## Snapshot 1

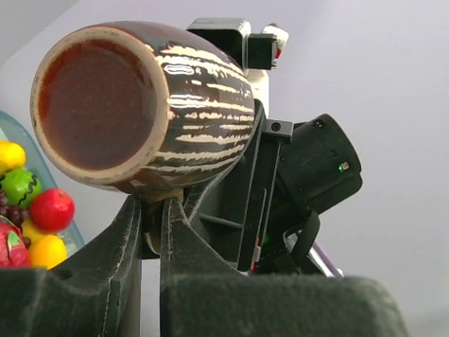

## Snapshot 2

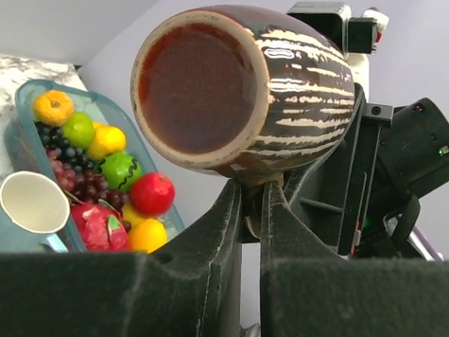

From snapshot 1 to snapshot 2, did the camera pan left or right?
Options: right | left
left
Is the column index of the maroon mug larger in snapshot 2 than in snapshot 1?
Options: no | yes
yes
